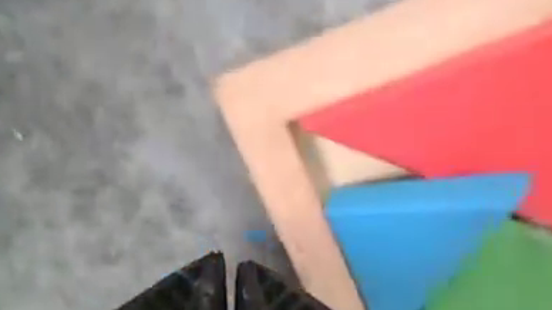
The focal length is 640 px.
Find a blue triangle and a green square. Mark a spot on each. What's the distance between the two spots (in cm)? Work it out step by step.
Blue triangle: at (423, 238), depth: about 11.5 cm
Green square: at (522, 309), depth: about 12.2 cm
Gap in the image plane: about 2.5 cm
Depth gap = 12.2 - 11.5 = 0.7 cm
Total distance = sqrt(gap in the image plane^2 + depth gap^2) = sqrt(2.5^2 + 0.7^2) = 2.6 cm
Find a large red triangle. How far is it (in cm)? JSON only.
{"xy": [551, 104], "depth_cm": 10.7}
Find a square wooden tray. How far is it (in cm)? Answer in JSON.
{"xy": [263, 137], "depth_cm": 11.0}
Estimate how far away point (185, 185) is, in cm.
12.3
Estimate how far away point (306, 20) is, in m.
0.110
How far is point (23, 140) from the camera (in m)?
0.119
